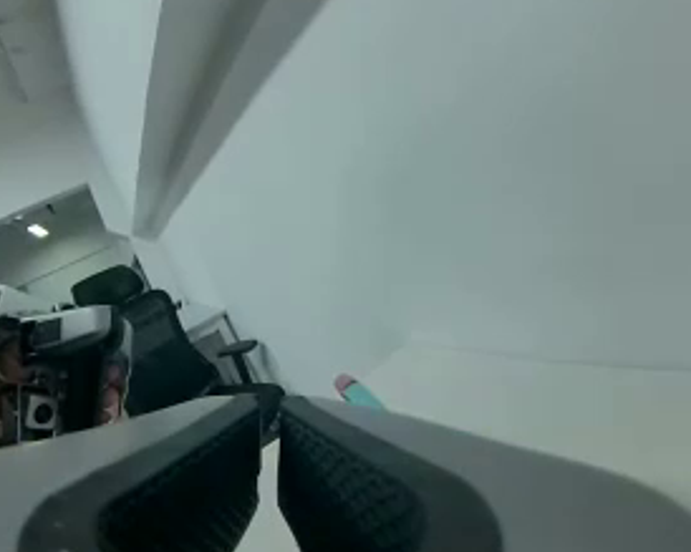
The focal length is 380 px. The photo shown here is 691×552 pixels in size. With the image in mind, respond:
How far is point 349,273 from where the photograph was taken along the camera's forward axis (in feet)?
2.464

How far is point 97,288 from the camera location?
4.634 feet

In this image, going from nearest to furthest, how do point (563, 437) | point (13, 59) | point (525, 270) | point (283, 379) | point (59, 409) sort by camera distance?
1. point (59, 409)
2. point (563, 437)
3. point (525, 270)
4. point (283, 379)
5. point (13, 59)

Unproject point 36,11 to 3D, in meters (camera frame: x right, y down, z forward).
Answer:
(-1.938, -1.684, 1.561)

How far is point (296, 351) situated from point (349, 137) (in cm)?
84.9

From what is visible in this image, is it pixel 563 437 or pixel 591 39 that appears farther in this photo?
pixel 563 437

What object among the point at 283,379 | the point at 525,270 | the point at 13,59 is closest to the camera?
the point at 525,270

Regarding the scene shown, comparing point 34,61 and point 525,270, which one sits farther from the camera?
point 34,61

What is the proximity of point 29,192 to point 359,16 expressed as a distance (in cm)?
335.6

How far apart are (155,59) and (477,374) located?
765 millimetres

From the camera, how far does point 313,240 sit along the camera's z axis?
788mm

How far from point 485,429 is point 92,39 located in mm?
1495

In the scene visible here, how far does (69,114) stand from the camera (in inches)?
102.28

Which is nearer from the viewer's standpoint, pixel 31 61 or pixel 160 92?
pixel 160 92

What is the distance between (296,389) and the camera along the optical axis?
1456mm

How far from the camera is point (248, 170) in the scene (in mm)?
861

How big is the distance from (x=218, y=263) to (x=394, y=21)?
4.239ft

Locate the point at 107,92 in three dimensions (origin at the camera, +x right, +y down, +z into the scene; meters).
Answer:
(-0.847, -0.658, 1.093)

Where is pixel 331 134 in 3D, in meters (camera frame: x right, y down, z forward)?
(-0.017, -0.220, 0.572)

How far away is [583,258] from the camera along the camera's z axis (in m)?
0.383

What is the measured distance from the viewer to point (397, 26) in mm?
383

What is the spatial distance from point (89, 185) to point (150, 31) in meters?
2.874

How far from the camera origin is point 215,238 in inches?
53.27
